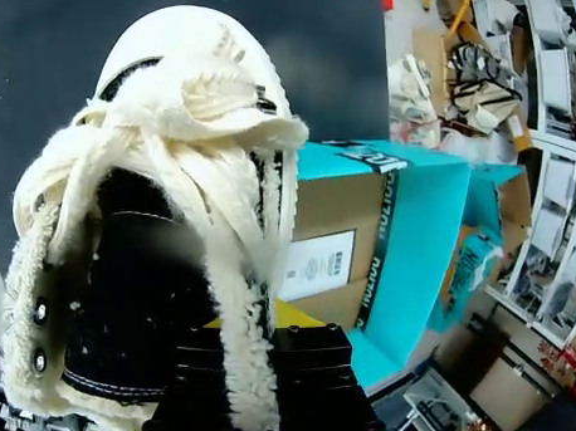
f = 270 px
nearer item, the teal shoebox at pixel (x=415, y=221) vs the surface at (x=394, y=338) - the teal shoebox at pixel (x=415, y=221)
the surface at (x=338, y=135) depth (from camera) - 0.368 meters
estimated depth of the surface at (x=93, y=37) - 0.198 meters
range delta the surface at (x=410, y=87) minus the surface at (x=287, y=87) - 0.904 meters
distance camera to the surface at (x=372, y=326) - 0.493 meters
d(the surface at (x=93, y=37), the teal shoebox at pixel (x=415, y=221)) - 0.514 meters
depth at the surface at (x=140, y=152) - 0.068 meters
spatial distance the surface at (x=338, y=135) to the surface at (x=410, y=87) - 1.193 meters
